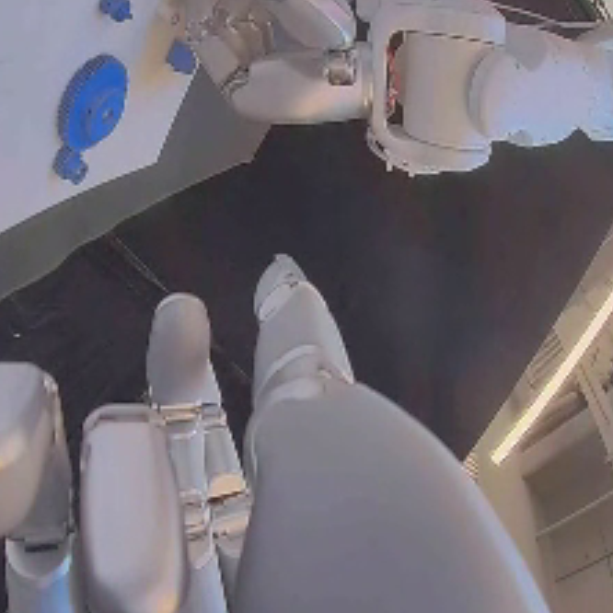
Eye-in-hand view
the point at <608, 495> depth ... 203 cm
nearer of the point at <122, 291> and the point at <368, 332> ... the point at <122, 291>
the point at <506, 352> z distance from camera ... 125 cm
estimated depth of the point at <572, 393> ... 251 cm
sensor-to-point at <597, 548> distance ... 200 cm
